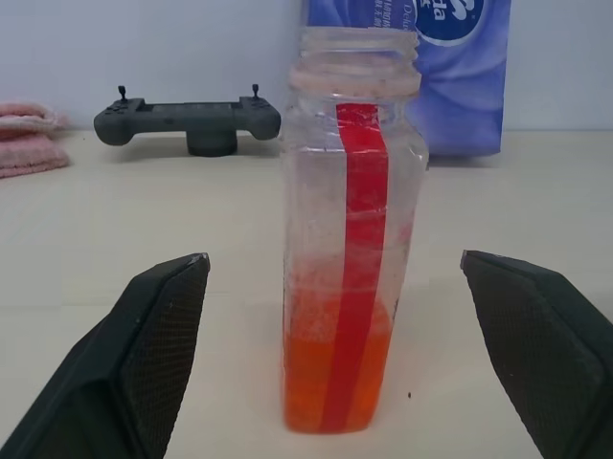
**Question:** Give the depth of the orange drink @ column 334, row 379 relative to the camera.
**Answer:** I'd estimate 6.0 inches.

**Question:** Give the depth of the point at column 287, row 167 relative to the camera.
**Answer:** I'd estimate 4.8 inches.

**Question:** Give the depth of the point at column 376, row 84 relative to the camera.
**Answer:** I'd estimate 4.5 inches.

